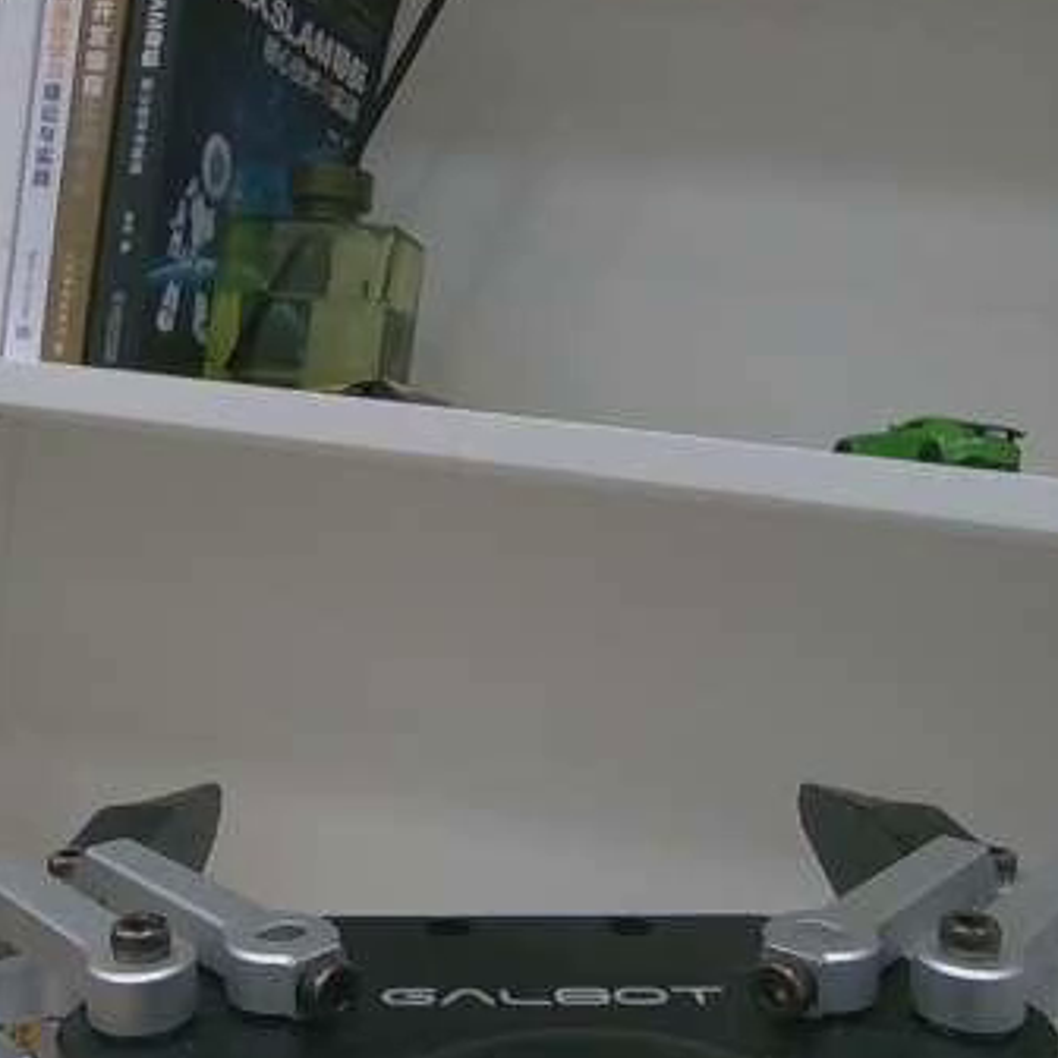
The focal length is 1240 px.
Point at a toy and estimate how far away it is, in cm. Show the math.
Position in the image: (993, 445)
Endpoints: (869, 432), (1019, 449)
Span in pixels = √((1019 − 869)² + (449 − 432)²) = 151 px
Actual span ≈ 5.9 cm
Depth = focal length × actual span ÷ span in pixels = 1240 × 5.9 ÷ 151 = 48.5 cm
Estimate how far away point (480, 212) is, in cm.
69.3
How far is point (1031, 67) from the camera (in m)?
0.635
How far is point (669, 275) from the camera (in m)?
0.672
